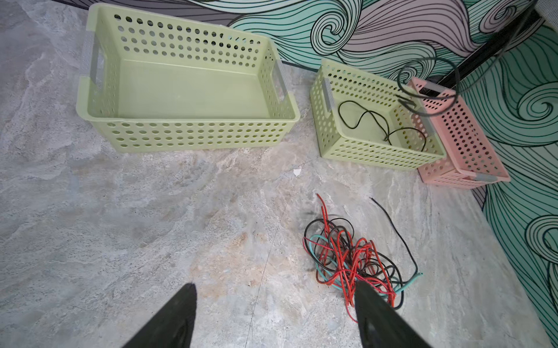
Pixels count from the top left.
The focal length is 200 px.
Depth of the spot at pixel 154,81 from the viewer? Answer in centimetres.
36.6 cm
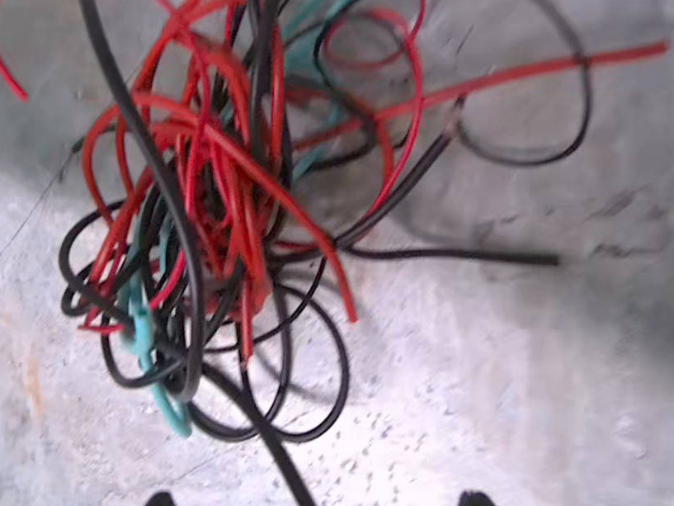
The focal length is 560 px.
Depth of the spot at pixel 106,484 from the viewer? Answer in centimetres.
23.8 cm
